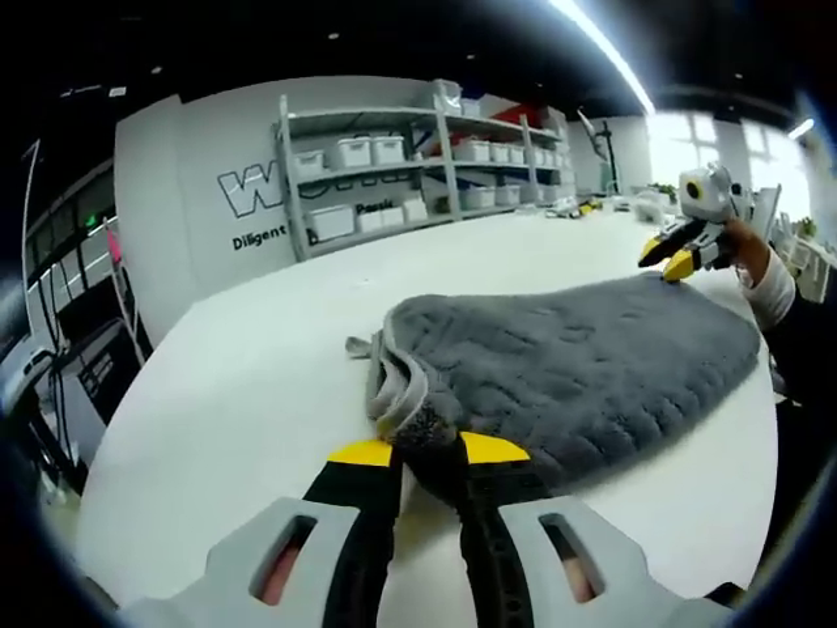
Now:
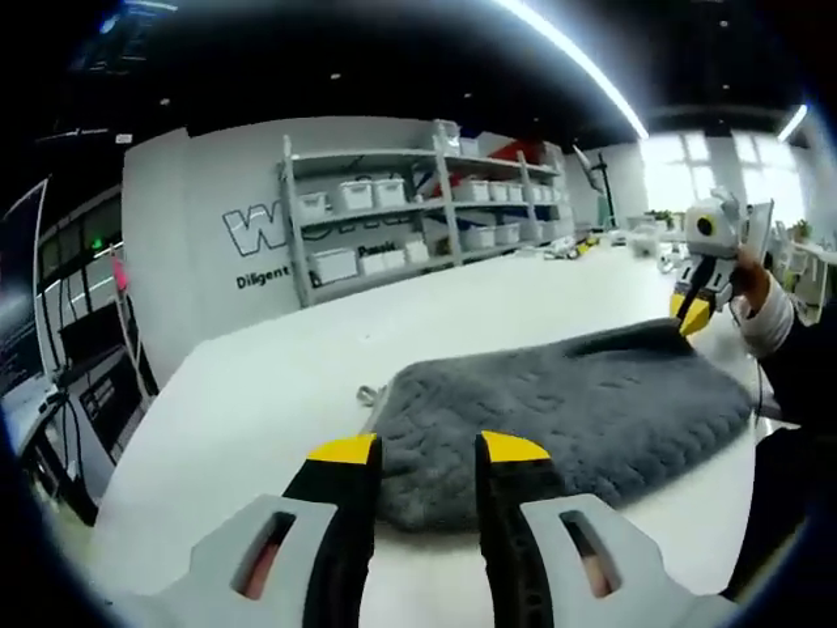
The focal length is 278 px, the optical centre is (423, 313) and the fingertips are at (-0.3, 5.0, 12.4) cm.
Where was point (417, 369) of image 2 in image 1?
[417, 303]
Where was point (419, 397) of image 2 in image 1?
[428, 332]
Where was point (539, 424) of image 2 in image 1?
[566, 358]
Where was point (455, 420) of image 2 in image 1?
[484, 353]
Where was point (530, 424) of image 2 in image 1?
[559, 357]
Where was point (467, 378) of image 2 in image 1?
[481, 310]
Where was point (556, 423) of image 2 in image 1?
[578, 358]
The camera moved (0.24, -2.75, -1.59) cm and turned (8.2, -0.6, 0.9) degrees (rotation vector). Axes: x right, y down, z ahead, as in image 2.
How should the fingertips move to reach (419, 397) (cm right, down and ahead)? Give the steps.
Match in image 1: (428, 332)
Lens distortion: too large to triangulate
Depth by eye ≈ 21.9 cm
Right of the camera ≈ -0.3 cm
Down from the camera ≈ 6.8 cm
Offset = (right, down, depth) − fingertips = (-0.3, 6.8, 21.9) − (-0.3, 5.0, 12.4) = (0.0, 1.8, 9.5) cm
If I closed now, would that point be between the fingertips? no
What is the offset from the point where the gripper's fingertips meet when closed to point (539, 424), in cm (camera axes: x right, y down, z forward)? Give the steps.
Match in image 1: (566, 358)
Lens distortion: too large to triangulate
Depth by eye ≈ 16.5 cm
Right of the camera ≈ 7.9 cm
Down from the camera ≈ 7.5 cm
Offset = (right, down, depth) − fingertips = (7.9, 7.5, 16.5) − (-0.3, 5.0, 12.4) = (8.2, 2.5, 4.1) cm
If I closed now, would that point be between the fingertips? no
